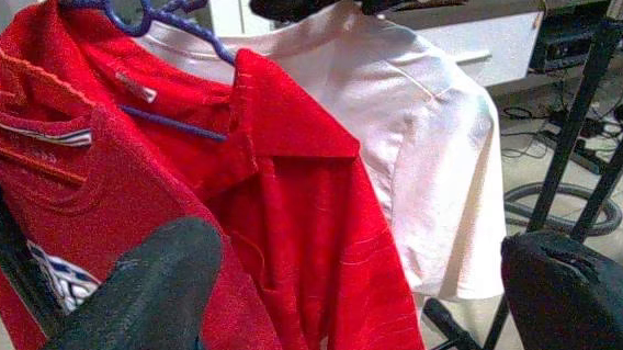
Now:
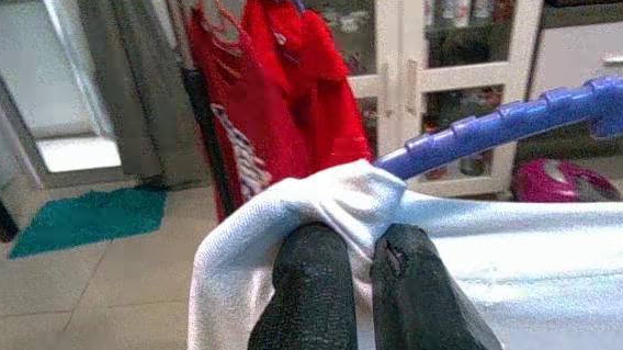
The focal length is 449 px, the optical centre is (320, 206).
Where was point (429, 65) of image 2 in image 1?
hidden
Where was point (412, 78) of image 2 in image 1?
hidden
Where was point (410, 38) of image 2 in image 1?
hidden
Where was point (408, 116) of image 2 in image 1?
hidden
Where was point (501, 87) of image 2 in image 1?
hidden
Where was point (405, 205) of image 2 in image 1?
moved
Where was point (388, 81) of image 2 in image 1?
hidden
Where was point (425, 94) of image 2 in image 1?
hidden
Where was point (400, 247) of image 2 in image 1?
on the gripper
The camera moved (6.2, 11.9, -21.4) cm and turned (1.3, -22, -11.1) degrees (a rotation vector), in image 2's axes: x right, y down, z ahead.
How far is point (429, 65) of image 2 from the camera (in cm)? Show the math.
Same point in image 1: hidden, so can't triangulate
Estimated depth ~ 119.6 cm
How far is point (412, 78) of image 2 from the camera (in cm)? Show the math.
Same point in image 1: hidden, so can't triangulate
Estimated depth ~ 117.9 cm
